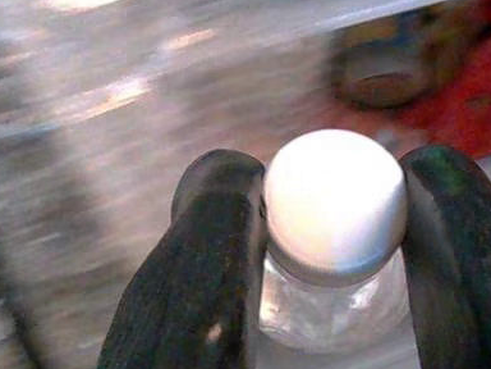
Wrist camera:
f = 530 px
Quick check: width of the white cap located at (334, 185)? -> 2.4 cm
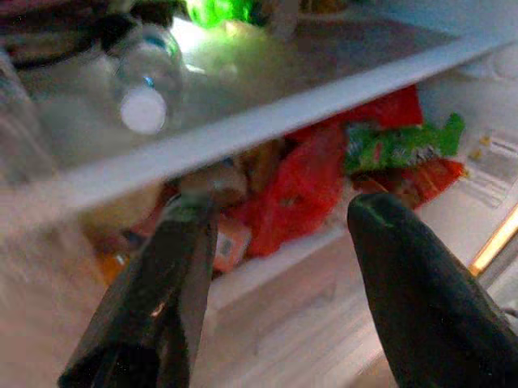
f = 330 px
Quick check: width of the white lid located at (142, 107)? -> 3.0 cm
